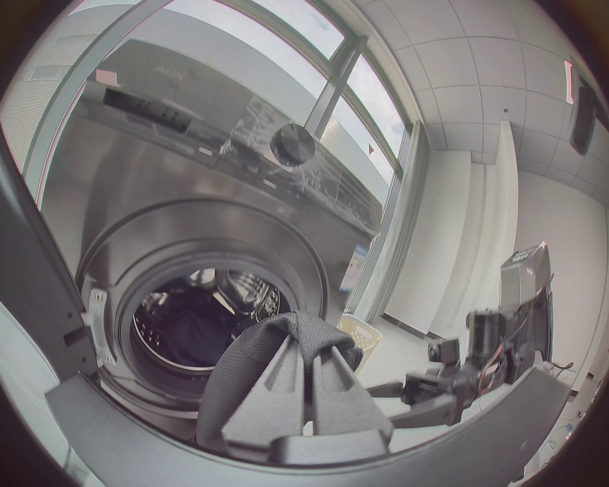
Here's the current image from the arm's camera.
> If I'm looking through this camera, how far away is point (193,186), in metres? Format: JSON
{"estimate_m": 0.155}
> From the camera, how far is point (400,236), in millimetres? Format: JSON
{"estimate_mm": 1803}
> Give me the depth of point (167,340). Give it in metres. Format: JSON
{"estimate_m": 0.301}
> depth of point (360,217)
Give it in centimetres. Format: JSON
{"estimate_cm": 32.6}
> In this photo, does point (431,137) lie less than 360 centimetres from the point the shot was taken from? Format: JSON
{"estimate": true}
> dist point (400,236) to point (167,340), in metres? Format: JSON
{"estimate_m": 2.138}
